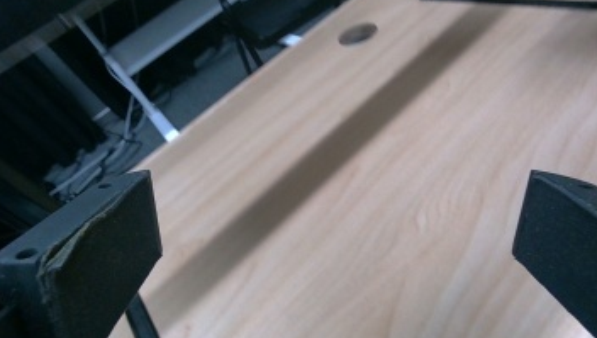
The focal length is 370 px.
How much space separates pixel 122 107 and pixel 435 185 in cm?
212.3

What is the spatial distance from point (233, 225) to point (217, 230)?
17 mm

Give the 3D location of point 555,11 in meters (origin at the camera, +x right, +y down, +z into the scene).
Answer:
(0.272, -0.167, 0.386)

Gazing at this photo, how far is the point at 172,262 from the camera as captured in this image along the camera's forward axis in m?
0.355

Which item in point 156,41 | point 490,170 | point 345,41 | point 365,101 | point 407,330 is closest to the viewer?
point 407,330

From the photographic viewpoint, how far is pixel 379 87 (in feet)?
1.364

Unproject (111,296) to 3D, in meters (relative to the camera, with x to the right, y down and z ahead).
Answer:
(-0.037, 0.025, 0.072)

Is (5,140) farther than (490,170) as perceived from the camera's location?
Yes

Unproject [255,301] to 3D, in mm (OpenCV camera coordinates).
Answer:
(-35, 107, 293)

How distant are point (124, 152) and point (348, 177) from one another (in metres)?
1.738

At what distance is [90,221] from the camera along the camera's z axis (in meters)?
0.067

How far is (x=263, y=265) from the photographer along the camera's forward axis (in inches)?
12.32

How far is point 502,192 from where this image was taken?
0.889ft

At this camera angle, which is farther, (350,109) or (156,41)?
(156,41)

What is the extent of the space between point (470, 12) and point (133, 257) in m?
0.487

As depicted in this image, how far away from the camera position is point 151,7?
6.244 feet

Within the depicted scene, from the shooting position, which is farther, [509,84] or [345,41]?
[345,41]

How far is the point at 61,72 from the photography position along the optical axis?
6.215 ft

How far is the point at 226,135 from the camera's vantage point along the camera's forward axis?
47.0 centimetres

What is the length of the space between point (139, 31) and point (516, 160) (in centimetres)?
192.7

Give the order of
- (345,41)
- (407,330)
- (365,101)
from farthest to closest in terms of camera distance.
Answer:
(345,41) > (365,101) > (407,330)

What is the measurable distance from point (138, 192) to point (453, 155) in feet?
0.938

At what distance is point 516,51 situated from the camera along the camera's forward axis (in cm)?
36.8
